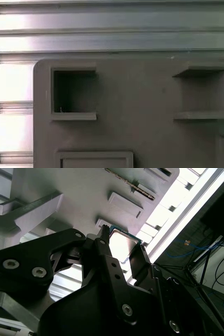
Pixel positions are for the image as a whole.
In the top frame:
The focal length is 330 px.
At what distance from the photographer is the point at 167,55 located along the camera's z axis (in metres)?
0.271

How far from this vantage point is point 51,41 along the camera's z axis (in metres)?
0.264

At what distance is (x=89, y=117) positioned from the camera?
8.46 inches

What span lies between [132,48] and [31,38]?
82 millimetres

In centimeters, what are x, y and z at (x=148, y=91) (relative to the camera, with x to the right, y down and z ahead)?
(2.8, 0.6, 25.9)

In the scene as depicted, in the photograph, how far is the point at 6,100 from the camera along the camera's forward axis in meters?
0.256

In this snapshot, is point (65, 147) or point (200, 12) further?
point (200, 12)

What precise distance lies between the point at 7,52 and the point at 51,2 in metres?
0.054

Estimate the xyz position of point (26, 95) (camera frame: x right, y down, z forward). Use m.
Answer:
(-0.068, 0.009, 0.258)

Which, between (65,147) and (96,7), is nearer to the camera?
(65,147)

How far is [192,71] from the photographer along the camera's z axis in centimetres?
23.8

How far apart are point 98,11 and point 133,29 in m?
0.032

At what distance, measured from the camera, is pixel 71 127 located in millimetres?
252

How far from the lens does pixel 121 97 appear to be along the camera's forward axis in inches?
10.12

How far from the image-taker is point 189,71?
239 mm

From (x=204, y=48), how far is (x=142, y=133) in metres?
0.086
